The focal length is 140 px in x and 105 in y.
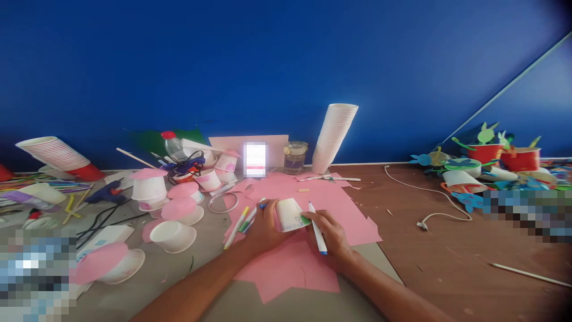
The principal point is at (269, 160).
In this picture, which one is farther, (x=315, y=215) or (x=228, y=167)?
(x=228, y=167)

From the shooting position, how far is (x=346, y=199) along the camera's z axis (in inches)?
16.22

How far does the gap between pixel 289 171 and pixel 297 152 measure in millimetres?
122

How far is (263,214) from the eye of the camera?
0.306 metres

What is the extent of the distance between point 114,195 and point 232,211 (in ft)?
1.270

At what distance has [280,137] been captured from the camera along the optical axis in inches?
18.39

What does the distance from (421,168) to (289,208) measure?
60.4 centimetres

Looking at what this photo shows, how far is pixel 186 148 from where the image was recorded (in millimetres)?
424

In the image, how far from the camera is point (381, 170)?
0.542 metres

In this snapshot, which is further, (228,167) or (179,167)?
(228,167)

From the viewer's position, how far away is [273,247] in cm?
28.2

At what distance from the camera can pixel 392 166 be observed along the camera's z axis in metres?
0.557

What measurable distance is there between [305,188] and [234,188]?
22.9 centimetres

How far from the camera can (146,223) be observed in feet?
1.222

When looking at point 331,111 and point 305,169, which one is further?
point 305,169

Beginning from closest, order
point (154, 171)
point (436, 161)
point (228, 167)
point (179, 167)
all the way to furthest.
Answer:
1. point (154, 171)
2. point (179, 167)
3. point (228, 167)
4. point (436, 161)

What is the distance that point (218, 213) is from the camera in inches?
15.39

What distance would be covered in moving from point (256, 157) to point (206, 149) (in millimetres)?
164

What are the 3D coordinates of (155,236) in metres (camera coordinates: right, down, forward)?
(-0.222, 0.195, 0.276)

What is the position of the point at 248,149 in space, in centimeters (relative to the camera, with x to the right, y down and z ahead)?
(-7.3, -5.4, 48.3)

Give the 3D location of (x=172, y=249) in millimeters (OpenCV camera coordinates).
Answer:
(-201, 243, 292)

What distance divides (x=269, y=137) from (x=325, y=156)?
0.641 ft

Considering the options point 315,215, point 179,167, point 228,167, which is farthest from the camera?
point 228,167
